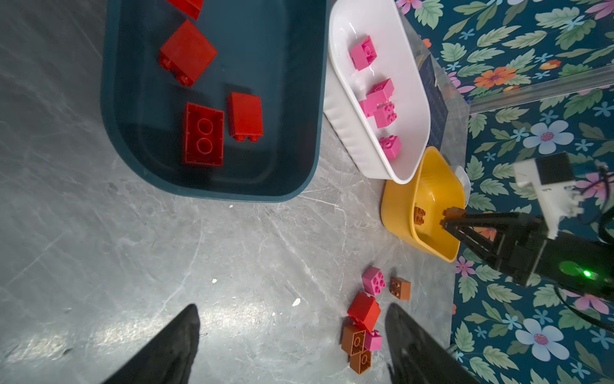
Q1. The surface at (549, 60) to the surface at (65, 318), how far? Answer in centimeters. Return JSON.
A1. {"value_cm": 95.2}

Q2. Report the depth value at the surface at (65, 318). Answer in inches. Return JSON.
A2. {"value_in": 6.1}

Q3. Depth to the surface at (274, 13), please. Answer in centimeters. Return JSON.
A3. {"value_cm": 24.9}

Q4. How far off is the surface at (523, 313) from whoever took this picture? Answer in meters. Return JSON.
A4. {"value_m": 0.571}

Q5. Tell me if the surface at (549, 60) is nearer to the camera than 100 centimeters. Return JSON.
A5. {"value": true}

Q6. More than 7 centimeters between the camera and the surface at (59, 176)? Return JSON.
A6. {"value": true}

